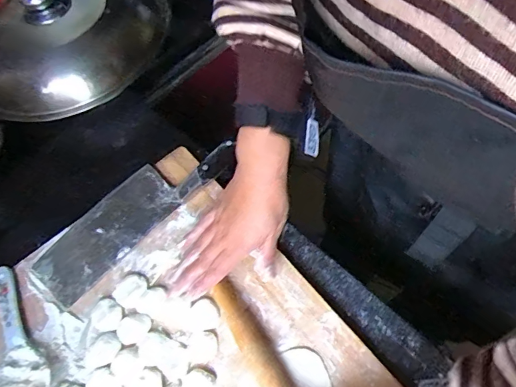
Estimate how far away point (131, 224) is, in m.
0.512
